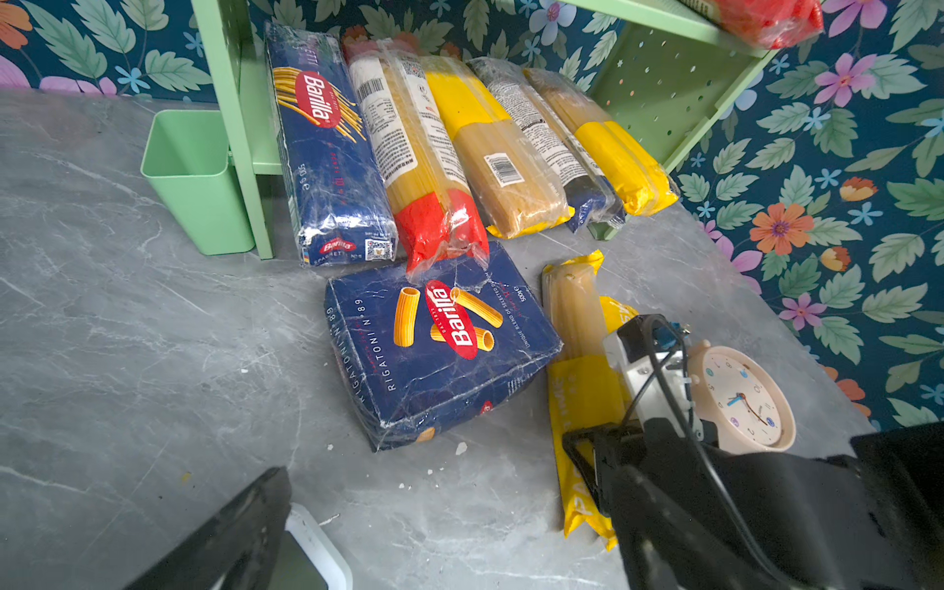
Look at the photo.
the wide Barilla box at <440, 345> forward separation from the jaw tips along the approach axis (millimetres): 189
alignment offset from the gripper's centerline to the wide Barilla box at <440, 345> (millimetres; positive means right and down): (-8, 82)
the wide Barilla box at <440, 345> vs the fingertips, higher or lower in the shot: higher
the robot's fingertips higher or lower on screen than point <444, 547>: higher
